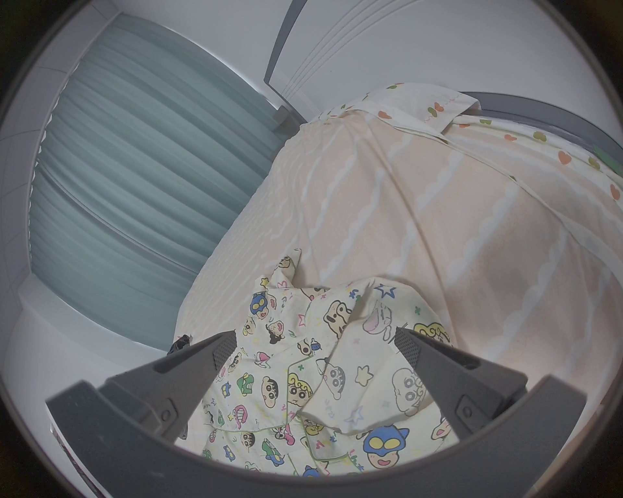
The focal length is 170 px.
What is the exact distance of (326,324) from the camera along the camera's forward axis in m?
0.195

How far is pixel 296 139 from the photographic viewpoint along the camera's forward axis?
540mm

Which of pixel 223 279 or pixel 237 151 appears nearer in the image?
pixel 223 279

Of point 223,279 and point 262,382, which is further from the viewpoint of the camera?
point 223,279

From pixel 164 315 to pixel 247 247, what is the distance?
77.82 inches

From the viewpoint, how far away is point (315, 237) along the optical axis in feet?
0.971

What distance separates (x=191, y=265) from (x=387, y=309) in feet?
6.084

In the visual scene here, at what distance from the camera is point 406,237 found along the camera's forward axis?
0.169 meters

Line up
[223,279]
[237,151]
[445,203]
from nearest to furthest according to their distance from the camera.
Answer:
[445,203]
[223,279]
[237,151]

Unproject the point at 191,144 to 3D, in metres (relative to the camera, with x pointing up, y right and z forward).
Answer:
(0.843, -0.956, 1.038)

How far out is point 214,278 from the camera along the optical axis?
813 mm

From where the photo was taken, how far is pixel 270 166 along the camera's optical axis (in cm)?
140.3

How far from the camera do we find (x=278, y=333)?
10.41 inches

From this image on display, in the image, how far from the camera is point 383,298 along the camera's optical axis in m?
0.165

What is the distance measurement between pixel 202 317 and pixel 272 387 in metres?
0.657

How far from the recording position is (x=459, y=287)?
0.415 ft

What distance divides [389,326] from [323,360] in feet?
0.321

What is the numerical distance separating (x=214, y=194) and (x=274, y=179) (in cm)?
98.3

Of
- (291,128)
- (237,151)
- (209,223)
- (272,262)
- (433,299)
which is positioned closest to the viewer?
(433,299)

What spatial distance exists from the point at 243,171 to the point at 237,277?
113.5 cm

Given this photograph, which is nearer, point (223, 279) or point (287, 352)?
point (287, 352)

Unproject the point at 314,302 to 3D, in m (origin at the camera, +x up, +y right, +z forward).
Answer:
(-0.075, 0.005, 0.227)

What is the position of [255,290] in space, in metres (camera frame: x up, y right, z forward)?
(-0.089, -0.119, 0.345)
